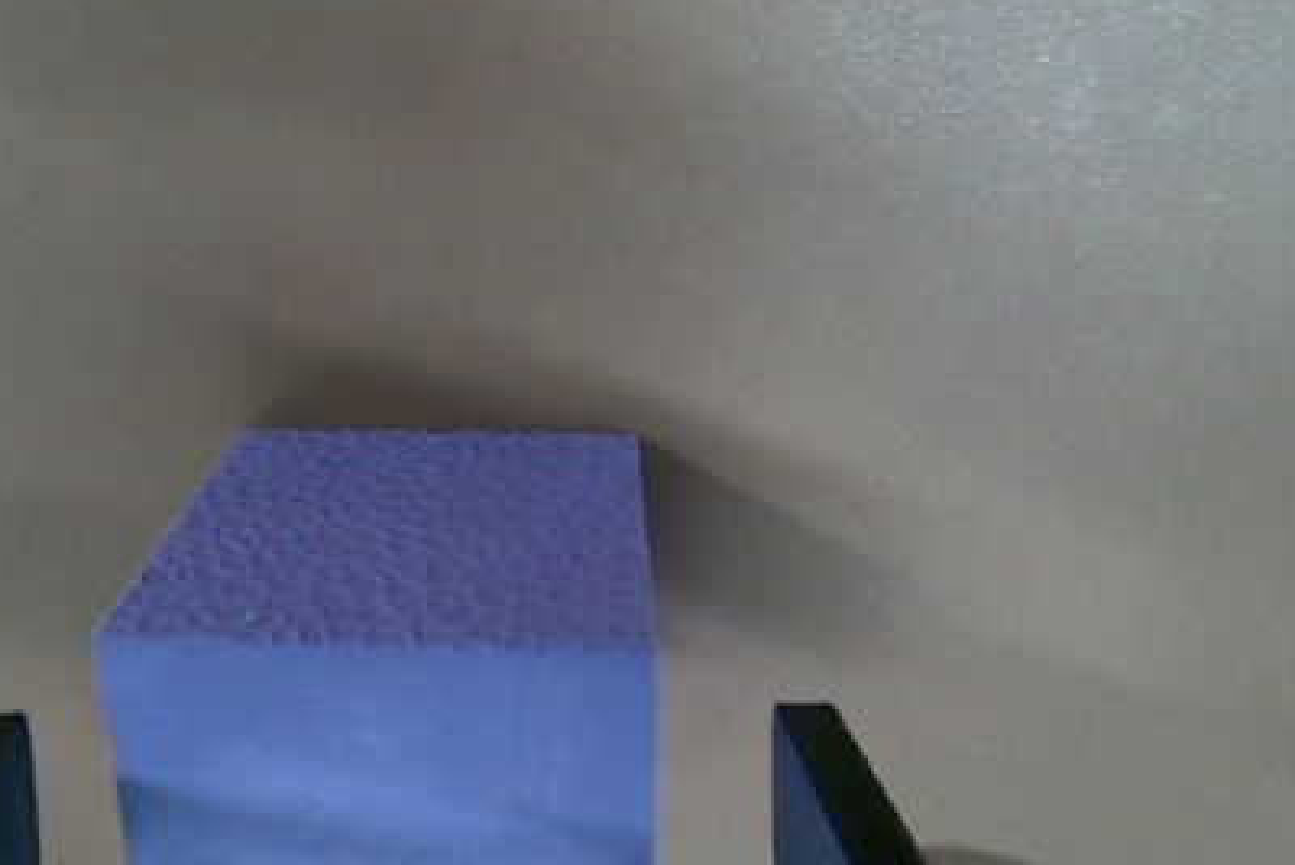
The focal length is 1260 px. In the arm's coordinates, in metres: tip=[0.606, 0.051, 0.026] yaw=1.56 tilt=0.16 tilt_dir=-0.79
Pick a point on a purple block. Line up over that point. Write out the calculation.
Purple block: at (386, 737)
Where the gripper would land: (404, 730)
Offset right in the image: about 0.003 m
Offset up in the image: about 0.017 m
Image right, in the arm's axes = (cos(yaw), sin(yaw)) = (cos(1.56), sin(1.56)) = (0.011, 1.000)
Image up, in the arm's axes = (-sin(yaw), cos(yaw)) = (-1.000, 0.011)
Move = offset right * image right + offset up * image up = 0.003 * (0.011, 1.000) + 0.017 * (-1.000, 0.011) = (-0.017, 0.003) m
New position = tip + move = (0.606, 0.051) + (-0.017, 0.003) = (0.589, 0.054) m
Distance to move = sqrt((-0.017)^2 + 0.003^2) = 0.017 m
Already lined up (within 0.02 m)? 0.017 < 0.02, so yes
